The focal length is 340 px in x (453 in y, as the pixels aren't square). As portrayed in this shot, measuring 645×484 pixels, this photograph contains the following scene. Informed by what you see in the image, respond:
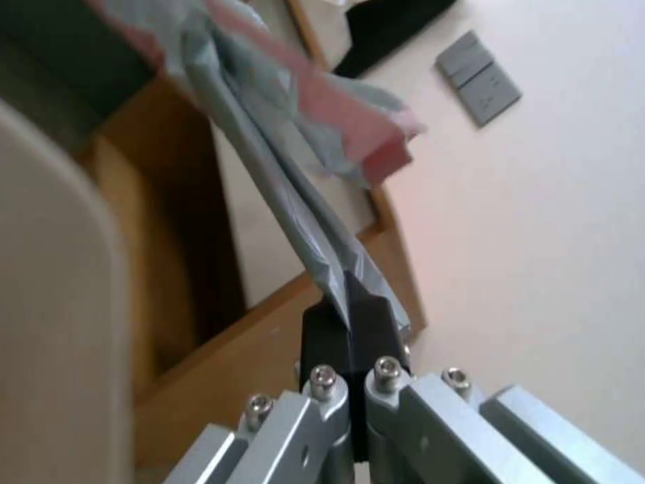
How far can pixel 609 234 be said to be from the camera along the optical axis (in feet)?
1.725

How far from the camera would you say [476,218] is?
60.9 cm

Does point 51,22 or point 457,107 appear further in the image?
point 457,107

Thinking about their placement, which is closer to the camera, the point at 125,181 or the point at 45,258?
the point at 45,258

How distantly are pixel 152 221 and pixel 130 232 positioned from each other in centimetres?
7.1

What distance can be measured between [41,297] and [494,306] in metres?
0.580

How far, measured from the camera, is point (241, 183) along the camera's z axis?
1.294 ft

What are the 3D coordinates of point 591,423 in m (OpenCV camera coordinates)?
(0.379, 0.192, 0.465)

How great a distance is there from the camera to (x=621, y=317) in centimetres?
48.9

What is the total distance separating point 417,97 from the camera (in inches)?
28.83

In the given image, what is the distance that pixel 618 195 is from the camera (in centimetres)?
53.7

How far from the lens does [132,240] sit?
0.534 meters

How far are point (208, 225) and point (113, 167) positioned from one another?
9.38 inches

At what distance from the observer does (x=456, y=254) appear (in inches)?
23.71

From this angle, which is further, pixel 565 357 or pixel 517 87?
pixel 517 87

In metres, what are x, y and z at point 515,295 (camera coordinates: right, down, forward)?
(0.318, 0.067, 0.548)

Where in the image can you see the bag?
[268, 149]

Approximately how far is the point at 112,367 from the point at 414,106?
26.91 inches
